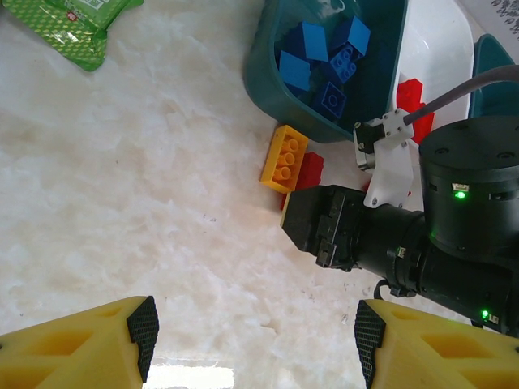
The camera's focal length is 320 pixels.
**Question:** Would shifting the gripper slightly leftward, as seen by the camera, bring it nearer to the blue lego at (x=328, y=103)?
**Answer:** No.

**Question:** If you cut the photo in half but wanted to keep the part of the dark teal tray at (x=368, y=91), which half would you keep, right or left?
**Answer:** Right.

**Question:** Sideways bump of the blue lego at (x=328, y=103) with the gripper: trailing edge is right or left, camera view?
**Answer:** Left.

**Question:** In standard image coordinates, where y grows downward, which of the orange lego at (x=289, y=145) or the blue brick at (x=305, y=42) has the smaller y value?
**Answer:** The blue brick.

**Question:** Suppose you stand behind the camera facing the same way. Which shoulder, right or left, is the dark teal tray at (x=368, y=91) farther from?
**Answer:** Left.

